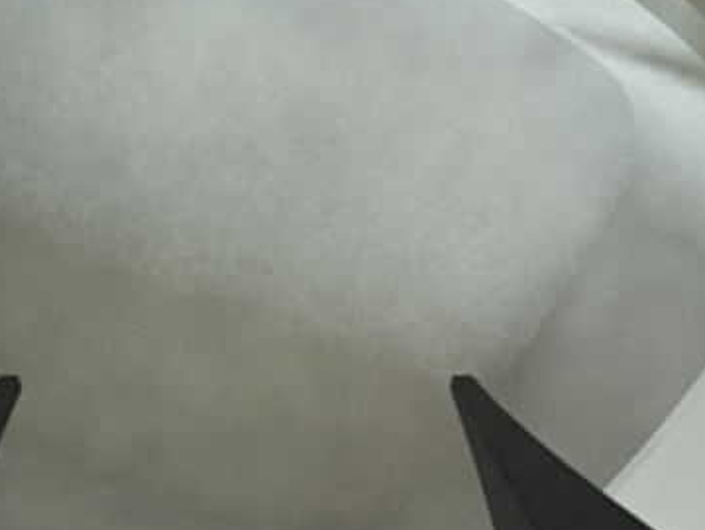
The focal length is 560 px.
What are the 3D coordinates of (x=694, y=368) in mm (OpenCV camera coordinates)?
(88, 28, 126)

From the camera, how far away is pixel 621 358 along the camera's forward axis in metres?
0.15

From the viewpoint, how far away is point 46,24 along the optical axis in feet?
0.39

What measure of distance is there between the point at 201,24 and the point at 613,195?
5.36 inches

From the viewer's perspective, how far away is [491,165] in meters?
0.16

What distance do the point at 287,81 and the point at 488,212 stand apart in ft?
0.23

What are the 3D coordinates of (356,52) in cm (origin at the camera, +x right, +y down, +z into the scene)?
(0.2, -5.5, 13.7)

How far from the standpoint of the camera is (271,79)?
0.14 metres

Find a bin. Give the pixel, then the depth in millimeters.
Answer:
(260, 195), 152 millimeters

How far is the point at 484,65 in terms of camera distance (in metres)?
0.14

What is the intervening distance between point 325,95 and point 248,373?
93 millimetres

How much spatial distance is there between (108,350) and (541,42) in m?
0.16

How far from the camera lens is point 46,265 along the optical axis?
0.15m

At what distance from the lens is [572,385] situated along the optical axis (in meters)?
0.17

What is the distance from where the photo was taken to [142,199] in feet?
0.48
